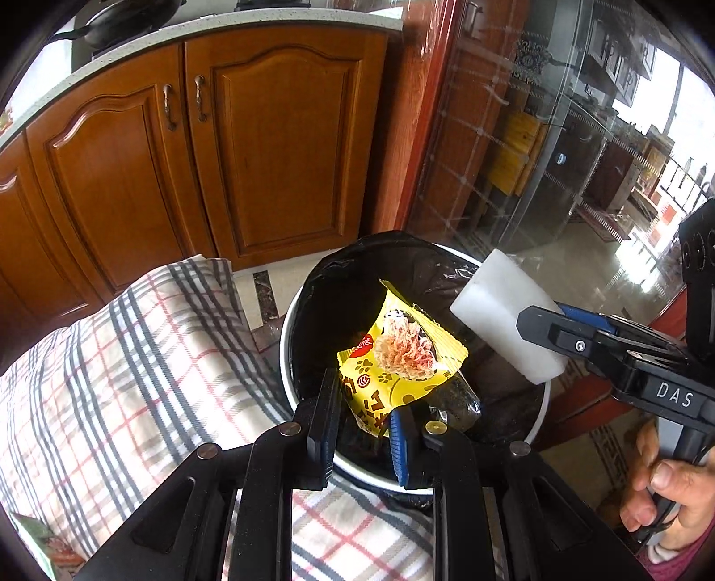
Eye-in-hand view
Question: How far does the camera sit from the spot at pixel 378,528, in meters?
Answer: approx. 0.122 meters

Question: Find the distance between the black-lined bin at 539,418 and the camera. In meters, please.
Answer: approx. 0.155 meters

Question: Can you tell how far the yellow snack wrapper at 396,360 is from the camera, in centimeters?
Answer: approx. 10.9 centimeters

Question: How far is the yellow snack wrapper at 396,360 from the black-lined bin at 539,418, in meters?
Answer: approx. 0.134 meters

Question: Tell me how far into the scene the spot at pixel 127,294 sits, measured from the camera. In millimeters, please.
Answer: approx. 197 millimeters

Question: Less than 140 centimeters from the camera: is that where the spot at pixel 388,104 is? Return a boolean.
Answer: true

